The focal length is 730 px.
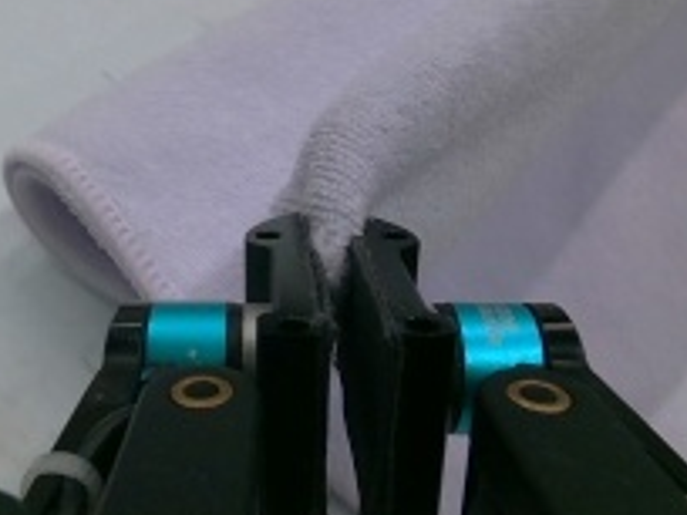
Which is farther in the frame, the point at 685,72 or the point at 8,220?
the point at 685,72

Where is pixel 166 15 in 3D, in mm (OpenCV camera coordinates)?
(-61, -83, 242)

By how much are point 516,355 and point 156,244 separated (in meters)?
0.092

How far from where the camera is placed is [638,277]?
205 millimetres

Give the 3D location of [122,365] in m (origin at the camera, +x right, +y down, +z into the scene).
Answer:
(-0.025, 0.012, 0.079)

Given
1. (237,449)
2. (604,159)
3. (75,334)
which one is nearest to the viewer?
(237,449)

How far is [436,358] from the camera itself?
0.080 metres

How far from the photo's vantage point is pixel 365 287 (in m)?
0.091

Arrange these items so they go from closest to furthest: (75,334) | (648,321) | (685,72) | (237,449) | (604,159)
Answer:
1. (237,449)
2. (75,334)
3. (648,321)
4. (604,159)
5. (685,72)

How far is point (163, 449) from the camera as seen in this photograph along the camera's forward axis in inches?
2.42

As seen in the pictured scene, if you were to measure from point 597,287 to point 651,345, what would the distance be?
1.9 centimetres

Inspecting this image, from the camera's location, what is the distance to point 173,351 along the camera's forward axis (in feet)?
0.268

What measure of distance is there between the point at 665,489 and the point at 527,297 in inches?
5.26

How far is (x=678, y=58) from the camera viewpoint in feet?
0.906

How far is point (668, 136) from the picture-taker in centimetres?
24.6

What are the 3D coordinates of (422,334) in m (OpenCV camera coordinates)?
(0.008, 0.008, 0.079)

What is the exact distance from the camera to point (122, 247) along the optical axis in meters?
0.150

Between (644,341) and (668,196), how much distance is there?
57mm

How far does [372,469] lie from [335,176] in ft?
0.161

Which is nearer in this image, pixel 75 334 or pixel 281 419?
pixel 281 419

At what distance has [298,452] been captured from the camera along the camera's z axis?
82 millimetres

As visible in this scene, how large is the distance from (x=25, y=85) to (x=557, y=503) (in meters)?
0.200

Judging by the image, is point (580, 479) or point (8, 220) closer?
point (580, 479)
